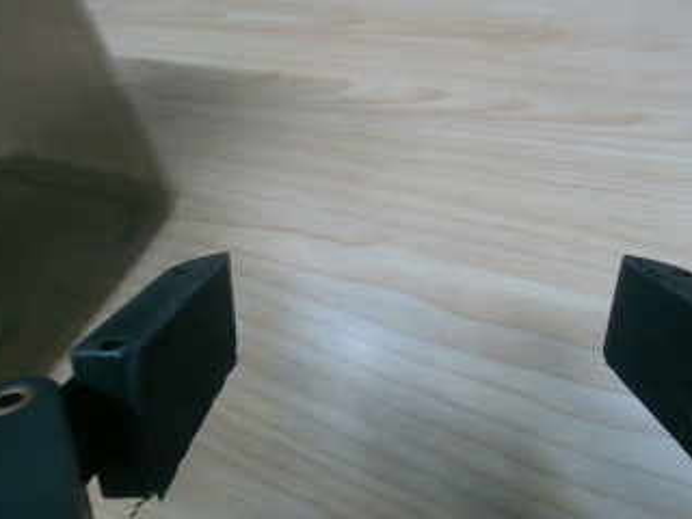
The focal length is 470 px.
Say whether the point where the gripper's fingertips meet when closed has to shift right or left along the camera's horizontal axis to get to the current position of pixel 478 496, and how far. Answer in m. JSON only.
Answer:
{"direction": "right", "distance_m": 0.017}

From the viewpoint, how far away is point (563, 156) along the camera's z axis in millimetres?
180

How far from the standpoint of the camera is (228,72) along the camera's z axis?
260mm

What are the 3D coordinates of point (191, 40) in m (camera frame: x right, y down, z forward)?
(-0.094, -0.134, 0.291)

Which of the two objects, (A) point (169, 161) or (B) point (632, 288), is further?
(A) point (169, 161)

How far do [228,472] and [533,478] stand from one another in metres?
0.080

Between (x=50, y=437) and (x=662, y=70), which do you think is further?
(x=662, y=70)

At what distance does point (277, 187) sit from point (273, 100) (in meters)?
0.064

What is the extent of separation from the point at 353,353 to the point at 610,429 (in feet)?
0.239

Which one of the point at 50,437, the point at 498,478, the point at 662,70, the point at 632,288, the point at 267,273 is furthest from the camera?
the point at 662,70

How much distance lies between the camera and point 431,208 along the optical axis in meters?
0.175

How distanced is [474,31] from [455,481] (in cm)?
22.5

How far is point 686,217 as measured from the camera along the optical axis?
15.3 cm

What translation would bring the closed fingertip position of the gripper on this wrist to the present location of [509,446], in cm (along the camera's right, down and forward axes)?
(2.7, 4.2, 0.8)

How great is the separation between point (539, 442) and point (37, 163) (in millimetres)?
246

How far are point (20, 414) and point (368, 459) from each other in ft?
0.285

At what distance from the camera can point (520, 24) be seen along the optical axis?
0.806 ft

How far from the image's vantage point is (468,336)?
14.1 centimetres

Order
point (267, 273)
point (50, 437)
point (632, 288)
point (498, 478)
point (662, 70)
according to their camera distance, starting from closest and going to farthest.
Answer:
point (50, 437)
point (632, 288)
point (498, 478)
point (267, 273)
point (662, 70)

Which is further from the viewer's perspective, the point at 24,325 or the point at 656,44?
the point at 656,44

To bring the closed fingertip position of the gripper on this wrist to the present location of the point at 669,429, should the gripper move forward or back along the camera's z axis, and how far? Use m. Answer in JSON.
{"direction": "back", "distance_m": 0.036}

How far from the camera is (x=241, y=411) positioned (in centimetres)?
13.9

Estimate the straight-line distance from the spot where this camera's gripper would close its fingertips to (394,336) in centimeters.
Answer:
3.8

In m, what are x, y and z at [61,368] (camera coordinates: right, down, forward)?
(-0.092, 0.036, 0.157)

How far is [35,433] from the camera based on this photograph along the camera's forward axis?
0.180 ft

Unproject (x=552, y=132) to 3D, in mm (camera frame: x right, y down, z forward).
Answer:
(85, -52, 189)

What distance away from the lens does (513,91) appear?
0.689 feet
